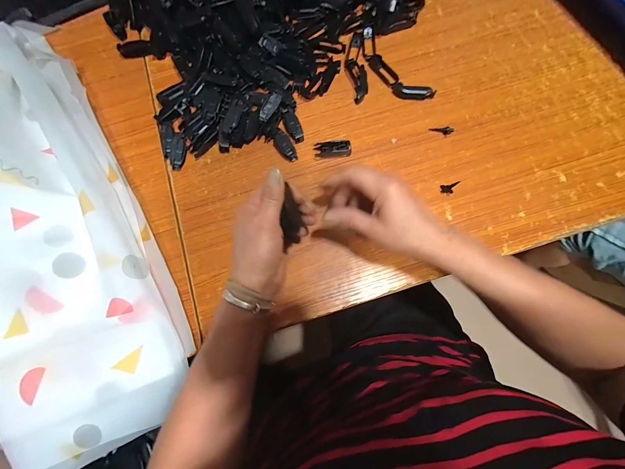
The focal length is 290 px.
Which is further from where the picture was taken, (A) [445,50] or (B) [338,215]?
(A) [445,50]

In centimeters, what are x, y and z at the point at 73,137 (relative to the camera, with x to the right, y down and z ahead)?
(-31.2, -12.7, 37.7)

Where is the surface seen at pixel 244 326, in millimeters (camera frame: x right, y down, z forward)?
(-68, 92, 289)

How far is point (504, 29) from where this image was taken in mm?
435

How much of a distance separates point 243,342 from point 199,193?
0.684 ft

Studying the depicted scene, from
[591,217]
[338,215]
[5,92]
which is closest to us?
[338,215]

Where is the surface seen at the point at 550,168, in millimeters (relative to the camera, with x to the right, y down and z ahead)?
(311, -87, 378)

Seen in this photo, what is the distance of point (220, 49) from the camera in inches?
15.72

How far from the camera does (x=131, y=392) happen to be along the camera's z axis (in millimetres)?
323

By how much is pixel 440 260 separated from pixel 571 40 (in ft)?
1.38

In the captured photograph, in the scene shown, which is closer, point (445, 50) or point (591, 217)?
point (591, 217)

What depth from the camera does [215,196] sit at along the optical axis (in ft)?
1.27

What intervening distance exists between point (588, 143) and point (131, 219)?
0.61 m

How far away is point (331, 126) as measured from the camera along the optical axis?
40.7 centimetres

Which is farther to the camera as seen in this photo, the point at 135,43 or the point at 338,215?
the point at 135,43

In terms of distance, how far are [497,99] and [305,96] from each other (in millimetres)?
271

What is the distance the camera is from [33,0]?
0.43m

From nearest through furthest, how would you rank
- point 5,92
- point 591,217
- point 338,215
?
point 338,215 < point 591,217 < point 5,92

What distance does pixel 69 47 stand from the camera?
444mm

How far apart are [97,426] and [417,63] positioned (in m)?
0.62

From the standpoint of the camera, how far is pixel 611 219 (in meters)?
0.36

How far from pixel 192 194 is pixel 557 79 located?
0.53m

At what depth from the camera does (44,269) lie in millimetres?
333
